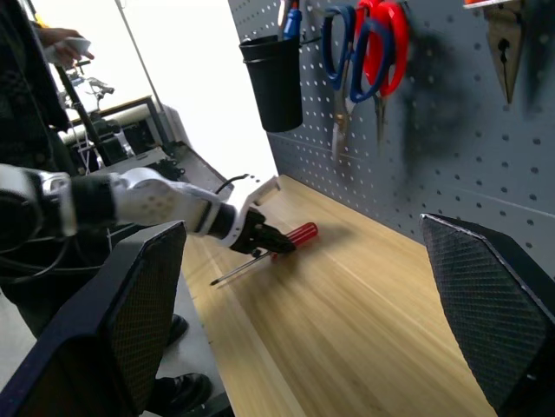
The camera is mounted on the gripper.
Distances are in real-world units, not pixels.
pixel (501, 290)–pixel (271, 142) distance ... 0.750 m
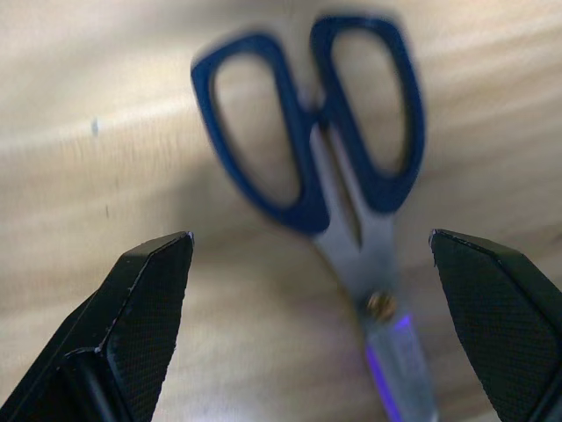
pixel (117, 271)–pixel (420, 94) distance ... 0.130 m
